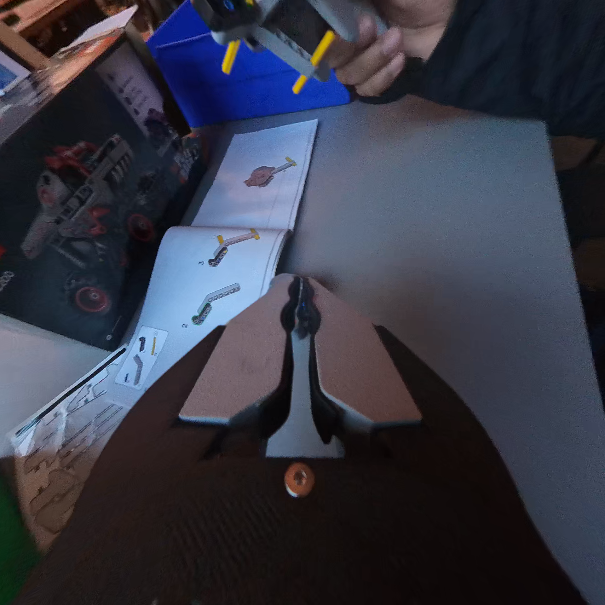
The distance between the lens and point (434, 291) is two hundred one millimetres.
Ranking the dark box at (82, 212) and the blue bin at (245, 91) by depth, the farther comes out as the blue bin.
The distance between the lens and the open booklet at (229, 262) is two hundred thirty-seven millimetres.
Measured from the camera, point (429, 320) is one hundred ninety-two millimetres away.
